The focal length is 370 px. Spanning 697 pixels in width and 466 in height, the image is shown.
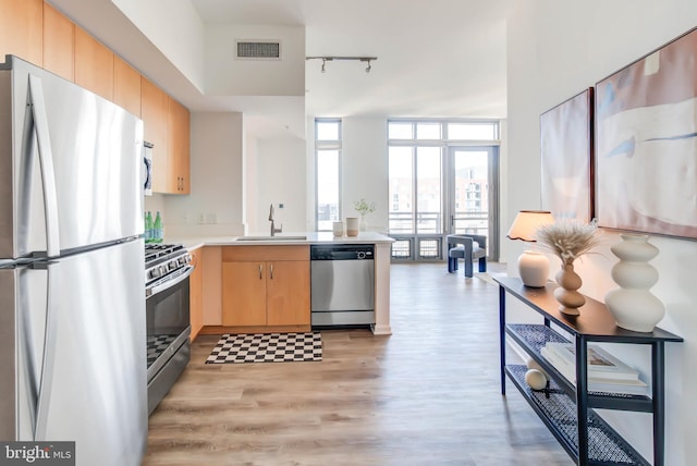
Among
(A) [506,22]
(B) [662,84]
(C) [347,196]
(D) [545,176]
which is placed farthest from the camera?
(C) [347,196]

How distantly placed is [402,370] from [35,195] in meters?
2.38

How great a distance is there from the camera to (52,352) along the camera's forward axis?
111 cm

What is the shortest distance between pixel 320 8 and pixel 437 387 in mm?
3092

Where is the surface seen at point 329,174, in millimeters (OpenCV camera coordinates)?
(-404, -1235, 7809)

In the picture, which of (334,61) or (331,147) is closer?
(334,61)

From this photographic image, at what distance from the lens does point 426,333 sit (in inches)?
138

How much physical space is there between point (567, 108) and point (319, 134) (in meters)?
6.05

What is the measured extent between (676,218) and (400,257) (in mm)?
6635

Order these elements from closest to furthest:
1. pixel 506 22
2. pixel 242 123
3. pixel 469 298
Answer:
pixel 506 22 → pixel 242 123 → pixel 469 298

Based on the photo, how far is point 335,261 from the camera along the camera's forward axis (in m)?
3.54

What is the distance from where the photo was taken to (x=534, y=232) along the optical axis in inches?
80.6

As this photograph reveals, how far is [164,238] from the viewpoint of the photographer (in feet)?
12.2

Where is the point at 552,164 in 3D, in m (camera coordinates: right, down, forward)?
(1.31, -0.44, 2.36)

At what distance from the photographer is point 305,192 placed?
5.48m

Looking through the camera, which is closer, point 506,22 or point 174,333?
point 174,333

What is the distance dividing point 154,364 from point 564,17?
10.5 feet

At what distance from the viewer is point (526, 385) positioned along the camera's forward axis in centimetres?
208

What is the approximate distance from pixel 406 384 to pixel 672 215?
1.76 m

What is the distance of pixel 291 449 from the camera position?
5.98 feet

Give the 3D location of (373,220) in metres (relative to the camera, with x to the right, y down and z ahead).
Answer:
(0.52, -0.26, 7.76)

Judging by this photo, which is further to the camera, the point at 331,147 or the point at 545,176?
the point at 331,147

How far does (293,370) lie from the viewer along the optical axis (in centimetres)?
271
